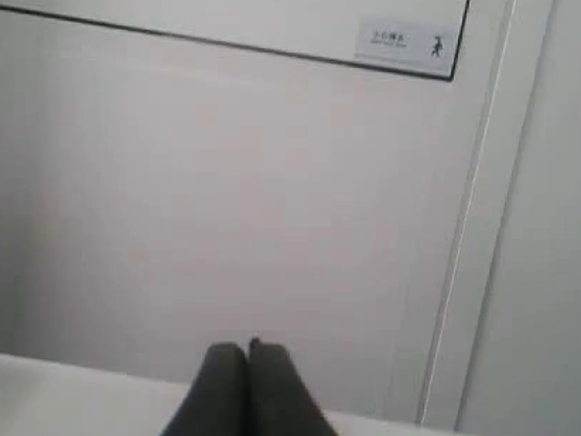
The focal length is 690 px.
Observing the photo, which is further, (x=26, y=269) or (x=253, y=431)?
(x=26, y=269)

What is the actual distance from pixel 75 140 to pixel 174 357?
402mm

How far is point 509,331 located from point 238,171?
51.5 centimetres

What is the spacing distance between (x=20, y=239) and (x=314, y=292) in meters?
0.51

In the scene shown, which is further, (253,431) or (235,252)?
(235,252)

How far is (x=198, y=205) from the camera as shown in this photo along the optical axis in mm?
1149

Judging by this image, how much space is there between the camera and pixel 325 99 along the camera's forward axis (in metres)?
1.13

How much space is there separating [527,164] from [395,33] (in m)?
0.29

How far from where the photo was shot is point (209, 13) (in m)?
1.11

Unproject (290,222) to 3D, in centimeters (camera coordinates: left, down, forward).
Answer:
(0.0, 0.8, 115.4)

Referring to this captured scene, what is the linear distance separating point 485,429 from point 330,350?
0.946ft

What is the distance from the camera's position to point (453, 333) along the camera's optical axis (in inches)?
46.33

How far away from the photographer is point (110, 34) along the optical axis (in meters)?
1.11

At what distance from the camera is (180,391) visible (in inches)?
28.55

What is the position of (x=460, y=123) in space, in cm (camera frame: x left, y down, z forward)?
(-26.8, -15.0, 113.3)

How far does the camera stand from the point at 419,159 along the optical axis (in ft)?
3.74

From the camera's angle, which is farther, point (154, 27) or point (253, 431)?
point (154, 27)

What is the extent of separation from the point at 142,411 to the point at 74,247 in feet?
1.84

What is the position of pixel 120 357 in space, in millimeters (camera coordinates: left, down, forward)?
(291, 239, 1182)

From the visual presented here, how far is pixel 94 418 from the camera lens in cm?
63.8

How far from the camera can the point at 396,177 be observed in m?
1.15
